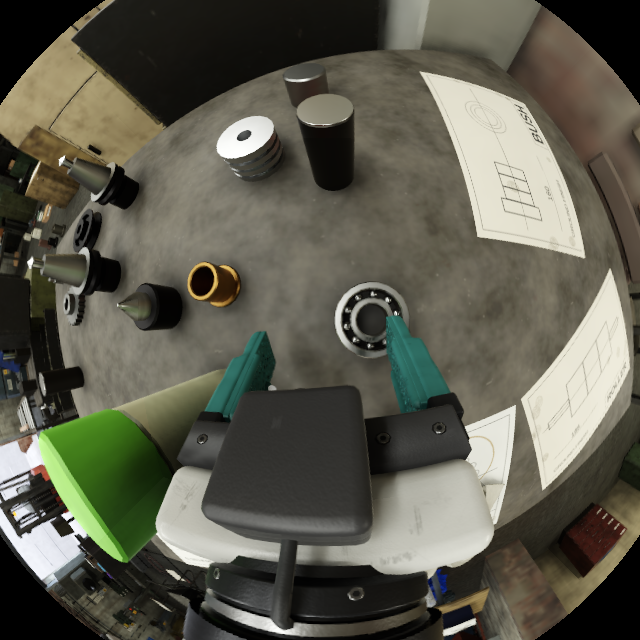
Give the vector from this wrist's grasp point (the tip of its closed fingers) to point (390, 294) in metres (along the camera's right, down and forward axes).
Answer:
(0.051, -0.035, 0.021)

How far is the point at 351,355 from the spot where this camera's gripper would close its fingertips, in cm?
5.0

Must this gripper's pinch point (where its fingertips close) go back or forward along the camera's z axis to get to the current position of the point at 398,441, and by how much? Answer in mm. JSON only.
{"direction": "back", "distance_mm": 99}

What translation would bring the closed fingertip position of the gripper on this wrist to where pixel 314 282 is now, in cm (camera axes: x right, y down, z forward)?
(-1.0, -4.7, 4.5)

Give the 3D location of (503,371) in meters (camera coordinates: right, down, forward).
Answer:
(0.186, 0.052, 0.180)

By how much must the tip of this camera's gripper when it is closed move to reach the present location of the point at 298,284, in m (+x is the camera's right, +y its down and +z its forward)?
(-0.024, -0.046, 0.047)

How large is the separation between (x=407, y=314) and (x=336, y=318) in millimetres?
57

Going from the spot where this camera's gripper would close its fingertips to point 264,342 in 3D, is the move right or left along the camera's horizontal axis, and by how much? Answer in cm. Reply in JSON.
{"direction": "left", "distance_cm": 4.2}

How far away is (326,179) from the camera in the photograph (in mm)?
179

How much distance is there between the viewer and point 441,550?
0.027 meters

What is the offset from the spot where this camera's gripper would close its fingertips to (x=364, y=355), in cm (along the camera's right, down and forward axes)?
(3.0, 1.4, 2.3)

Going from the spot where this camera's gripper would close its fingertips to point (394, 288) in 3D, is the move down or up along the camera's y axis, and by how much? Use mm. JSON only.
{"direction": "up", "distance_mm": 42}

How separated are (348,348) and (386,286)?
0.190ft

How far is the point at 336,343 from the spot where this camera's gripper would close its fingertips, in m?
0.044

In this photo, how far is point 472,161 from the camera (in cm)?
18.0

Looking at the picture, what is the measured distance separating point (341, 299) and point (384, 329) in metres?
0.043

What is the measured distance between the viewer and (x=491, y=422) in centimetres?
18.1

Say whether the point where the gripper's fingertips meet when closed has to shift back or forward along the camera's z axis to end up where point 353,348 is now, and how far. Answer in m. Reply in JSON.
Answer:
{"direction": "forward", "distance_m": 0.024}

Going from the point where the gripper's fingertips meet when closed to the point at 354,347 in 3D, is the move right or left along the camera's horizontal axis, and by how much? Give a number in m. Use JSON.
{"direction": "right", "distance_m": 0.022}

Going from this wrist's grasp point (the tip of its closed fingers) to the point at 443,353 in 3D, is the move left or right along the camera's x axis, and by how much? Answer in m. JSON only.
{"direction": "right", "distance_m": 0.107}
